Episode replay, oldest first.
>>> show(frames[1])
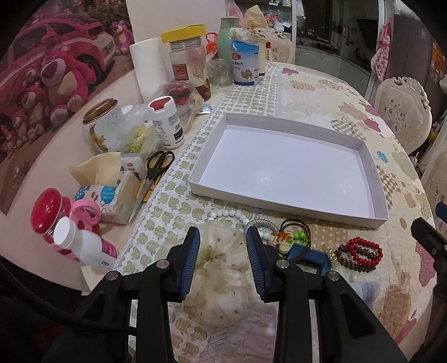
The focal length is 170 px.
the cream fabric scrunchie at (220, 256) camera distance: 19.2 centimeters
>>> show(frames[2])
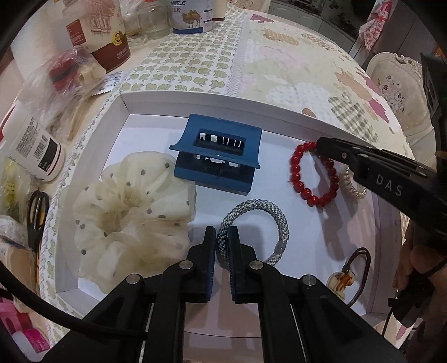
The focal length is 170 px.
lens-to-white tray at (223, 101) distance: 14.8 centimeters
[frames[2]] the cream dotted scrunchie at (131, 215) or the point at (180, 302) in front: the point at (180, 302)
